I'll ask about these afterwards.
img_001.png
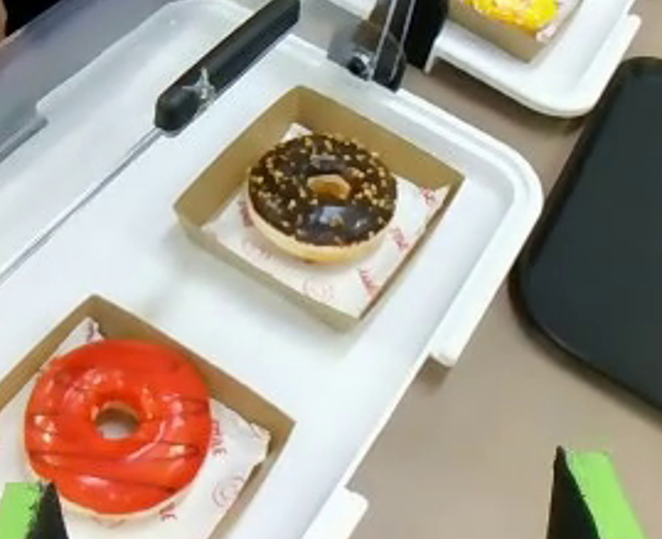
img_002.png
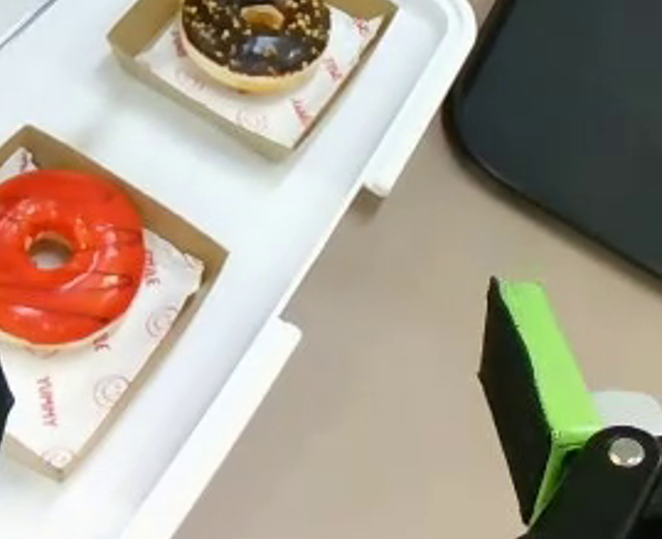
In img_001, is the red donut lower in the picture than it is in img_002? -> yes
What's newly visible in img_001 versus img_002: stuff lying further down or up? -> up
